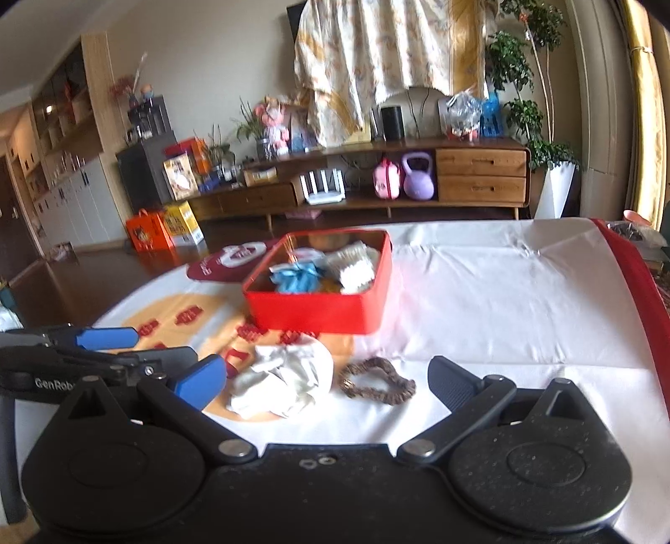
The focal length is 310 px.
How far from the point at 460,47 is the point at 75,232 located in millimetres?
4249

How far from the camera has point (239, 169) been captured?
79.18 inches

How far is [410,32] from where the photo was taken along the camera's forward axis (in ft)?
4.098

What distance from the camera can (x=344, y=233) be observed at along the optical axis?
0.513 metres

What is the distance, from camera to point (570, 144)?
121.8 cm

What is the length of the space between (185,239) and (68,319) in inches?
43.66

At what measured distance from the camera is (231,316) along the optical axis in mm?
471

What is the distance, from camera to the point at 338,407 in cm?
30.0

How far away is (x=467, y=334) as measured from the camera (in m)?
0.347

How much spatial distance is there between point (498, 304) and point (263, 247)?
0.488 meters

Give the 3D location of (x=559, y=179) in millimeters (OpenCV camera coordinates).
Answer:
(1220, -558, 1248)

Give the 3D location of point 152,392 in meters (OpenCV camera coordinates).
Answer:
(-0.050, 0.030, 0.074)

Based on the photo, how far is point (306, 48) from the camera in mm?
1415

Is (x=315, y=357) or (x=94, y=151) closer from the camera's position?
(x=315, y=357)

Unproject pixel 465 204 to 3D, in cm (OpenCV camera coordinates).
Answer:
(73.2, -43.5, 152.2)

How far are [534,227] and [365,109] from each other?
1.423 metres

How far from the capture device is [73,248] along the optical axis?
3.076 m

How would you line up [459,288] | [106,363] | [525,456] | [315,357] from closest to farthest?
[525,456], [106,363], [315,357], [459,288]

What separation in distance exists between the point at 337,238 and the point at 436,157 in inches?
47.48

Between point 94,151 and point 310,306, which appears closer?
point 310,306

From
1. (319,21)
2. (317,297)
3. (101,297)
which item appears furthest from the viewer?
(101,297)

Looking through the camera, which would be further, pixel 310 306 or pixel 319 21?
pixel 319 21

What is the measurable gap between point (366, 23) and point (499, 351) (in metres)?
1.800
